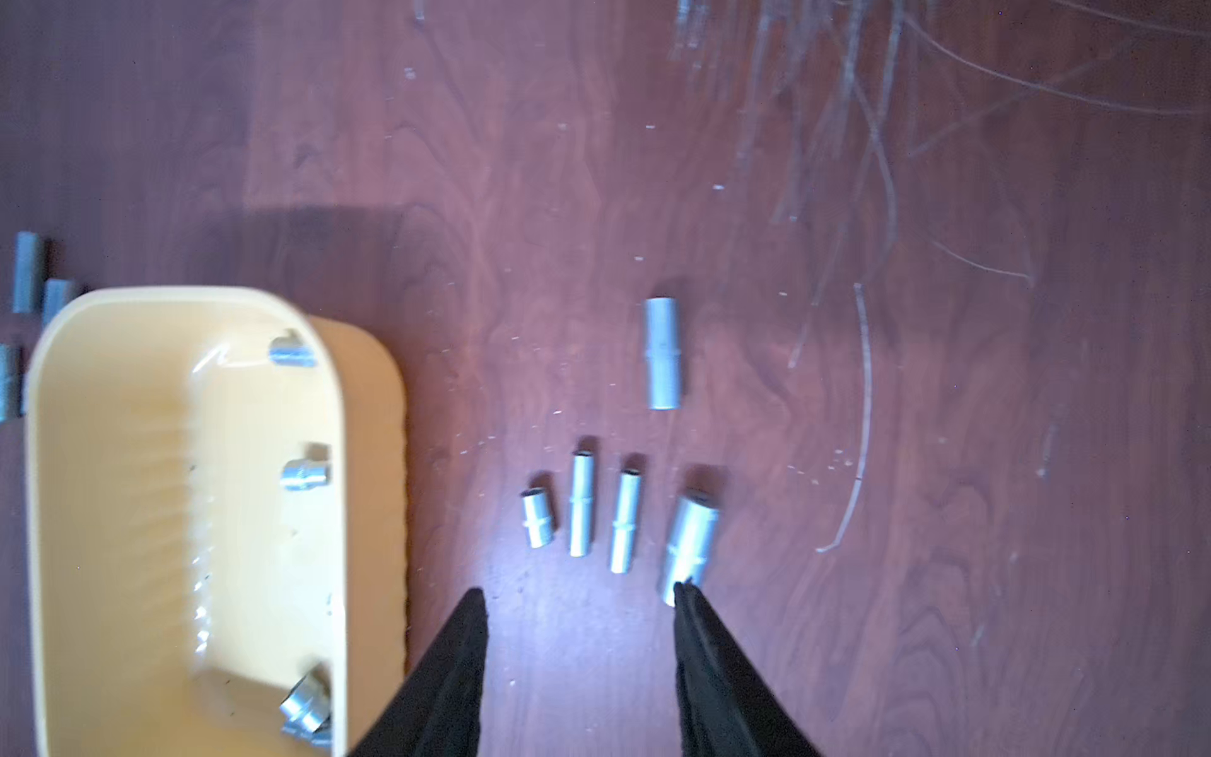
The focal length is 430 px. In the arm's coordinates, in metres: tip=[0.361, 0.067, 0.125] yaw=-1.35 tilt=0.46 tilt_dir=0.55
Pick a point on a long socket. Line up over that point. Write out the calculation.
Long socket: at (582, 461)
Spot straight below the gripper: (626, 483)
Offset right in the picture ≈ -0.022 m
Offset up in the picture ≈ 0.009 m
Picture right, in the arm's axes = (cos(yaw), sin(yaw)) = (cos(-1.35), sin(-1.35)) = (0.219, -0.976)
Picture up, in the arm's axes = (-sin(yaw), cos(yaw)) = (0.976, 0.219)
Move = offset right × picture right + offset up × picture up = -0.022 × (0.219, -0.976) + 0.009 × (0.976, 0.219) = (0.004, 0.023) m
New position = tip + move = (0.361, 0.067) + (0.004, 0.023) = (0.365, 0.090) m
Distance to move = √(0.004² + 0.023²) = 0.023 m
Lined up to begin with (within 0.02 m)? 0.023 ≥ 0.02, so no
